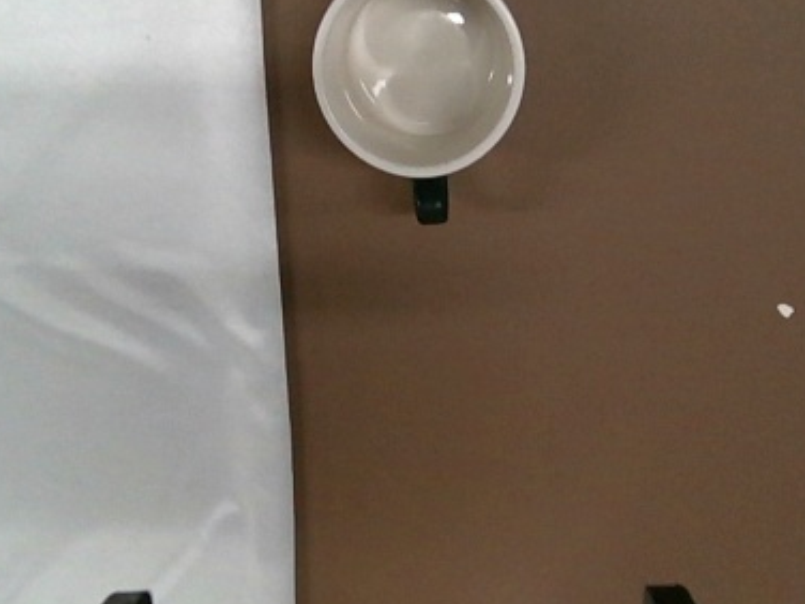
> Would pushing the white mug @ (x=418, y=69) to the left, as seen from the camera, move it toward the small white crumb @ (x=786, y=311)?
no
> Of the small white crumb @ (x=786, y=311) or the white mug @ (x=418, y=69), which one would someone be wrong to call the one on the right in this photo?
the white mug
